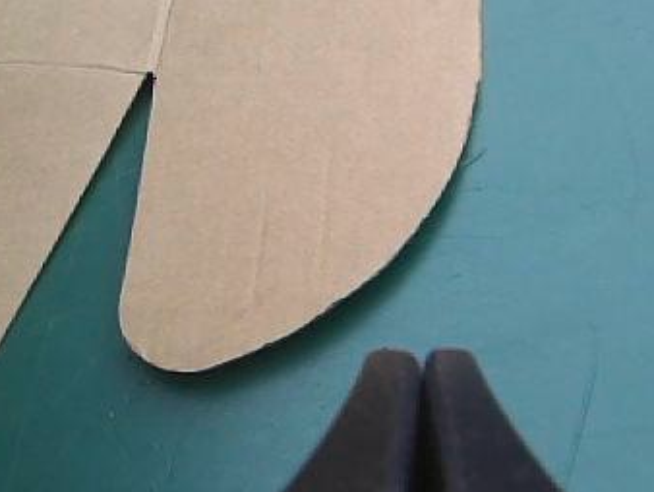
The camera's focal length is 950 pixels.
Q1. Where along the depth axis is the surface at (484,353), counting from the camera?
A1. 24.6cm

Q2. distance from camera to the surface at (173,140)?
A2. 28.0cm

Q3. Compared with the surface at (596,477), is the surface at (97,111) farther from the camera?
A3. yep

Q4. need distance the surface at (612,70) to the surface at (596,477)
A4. 11.8cm

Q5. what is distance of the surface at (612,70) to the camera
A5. 27.5cm

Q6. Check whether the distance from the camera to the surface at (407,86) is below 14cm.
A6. nope

